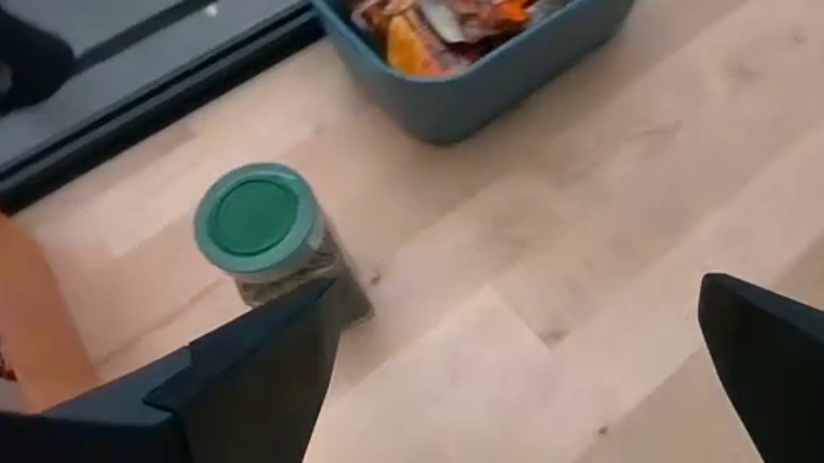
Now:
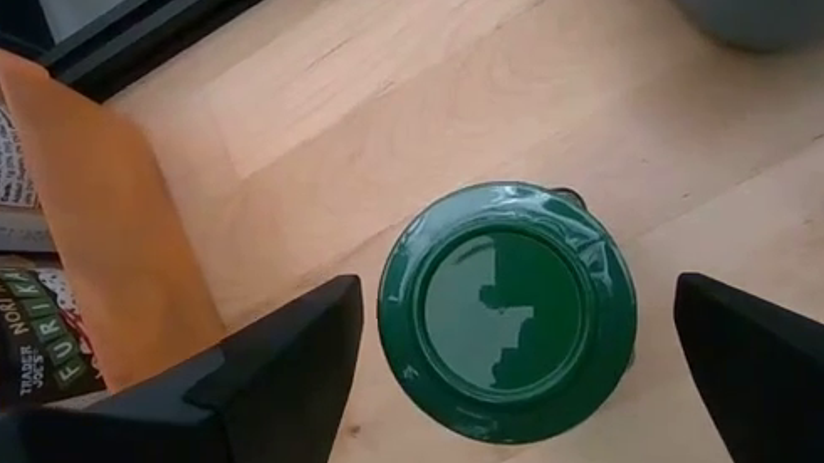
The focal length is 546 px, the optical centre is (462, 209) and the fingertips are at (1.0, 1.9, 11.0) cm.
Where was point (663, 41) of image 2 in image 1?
[392, 145]
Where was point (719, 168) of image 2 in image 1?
[431, 210]
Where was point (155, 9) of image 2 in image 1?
[57, 149]
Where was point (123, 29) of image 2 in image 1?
[32, 164]
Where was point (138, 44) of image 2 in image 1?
[41, 173]
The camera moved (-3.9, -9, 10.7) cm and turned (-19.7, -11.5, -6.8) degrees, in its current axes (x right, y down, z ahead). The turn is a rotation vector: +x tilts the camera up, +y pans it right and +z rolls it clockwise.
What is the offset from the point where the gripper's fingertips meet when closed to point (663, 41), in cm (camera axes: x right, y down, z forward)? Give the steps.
In image 1: (392, 145)
Lens distortion: small
With the camera's turn undone = (392, 145) rotated by (19.7, 11.5, 6.8) degrees = (522, -63)
Shift in x = 522 - 663 = -141 px
Pixels from centre = 522 - 462 = 60 px
Depth = (focal length * move right - pixels from centre * move ahead) / shift = (546 * (-3.9) - 60 * 10.7) / (-141) = (-2129.4 - 642) / (-141) = -2771.4 / (-141) = 19.7 cm
Right of the camera = (x - centre x) * depth / focal length = (663 - 462) * 19.7 / 546 = 7.3 cm
Down from the camera = (y - centre y) * depth / focal length = (41 - 209) * 19.7 / 546 = -6.1 cm
From the fingertips = (right, down, depth) - fingertips = (7.3, -6.1, 19.7) - (1.0, 1.9, 11.0) = (6.3, -8.0, 8.7) cm
Is that point where the fingertips would close? no
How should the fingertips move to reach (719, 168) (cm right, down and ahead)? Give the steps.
In image 1: (431, 210)
Lens distortion: small
With the camera's turn undone = (431, 210) rotated by (19.7, 11.5, 6.8) degrees = (556, 16)
Shift in x = 556 - 719 = -163 px
Pixels from centre = 556 - 462 = 94 px
Depth = (focal length * move right - pixels from centre * move ahead) / shift = (546 * (-3.9) - 94 * 10.7) / (-163) = (-2129.4 - 1005.8) / (-163) = -3135.2 / (-163) = 19.2 cm
Right of the camera = (x - centre x) * depth / focal length = (719 - 462) * 19.2 / 546 = 9.0 cm
Down from the camera = (y - centre y) * depth / focal length = (168 - 209) * 19.2 / 546 = -1.4 cm
From the fingertips = (right, down, depth) - fingertips = (9.0, -1.4, 19.2) - (1.0, 1.9, 11.0) = (8.0, -3.3, 8.2) cm
Is that point where the fingertips would close? no
